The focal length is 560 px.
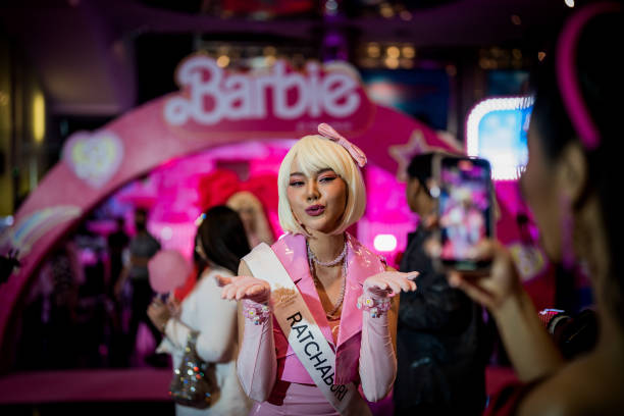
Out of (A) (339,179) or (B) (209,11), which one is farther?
(B) (209,11)

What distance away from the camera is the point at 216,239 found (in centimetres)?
278

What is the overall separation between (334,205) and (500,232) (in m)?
4.36

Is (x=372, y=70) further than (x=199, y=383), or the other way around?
(x=372, y=70)

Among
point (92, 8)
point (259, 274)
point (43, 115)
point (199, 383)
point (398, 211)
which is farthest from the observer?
point (43, 115)

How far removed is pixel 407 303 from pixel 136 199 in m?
8.84

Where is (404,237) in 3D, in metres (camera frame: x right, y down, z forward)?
(1.36, 0.43, 8.22)

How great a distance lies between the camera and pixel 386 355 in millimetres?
1762

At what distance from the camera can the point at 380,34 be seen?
11.3 meters

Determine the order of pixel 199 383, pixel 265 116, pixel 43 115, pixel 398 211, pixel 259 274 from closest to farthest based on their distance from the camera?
pixel 259 274 < pixel 199 383 < pixel 265 116 < pixel 398 211 < pixel 43 115

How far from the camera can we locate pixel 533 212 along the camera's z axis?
1.03m

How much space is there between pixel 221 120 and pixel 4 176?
244 inches

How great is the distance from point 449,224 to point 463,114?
11269mm

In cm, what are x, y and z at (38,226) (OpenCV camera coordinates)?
(-285, 20, 581)

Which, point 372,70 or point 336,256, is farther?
point 372,70

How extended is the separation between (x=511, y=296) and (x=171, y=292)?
2.27m

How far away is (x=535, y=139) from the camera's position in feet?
3.34

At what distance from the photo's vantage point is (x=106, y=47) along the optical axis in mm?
10820

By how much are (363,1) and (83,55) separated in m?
5.36

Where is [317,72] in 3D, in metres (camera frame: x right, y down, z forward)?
(0.06, -1.45, 5.98)

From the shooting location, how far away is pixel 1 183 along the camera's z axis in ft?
33.3

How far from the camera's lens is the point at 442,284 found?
2549 mm

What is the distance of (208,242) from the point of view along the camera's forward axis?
9.11 feet
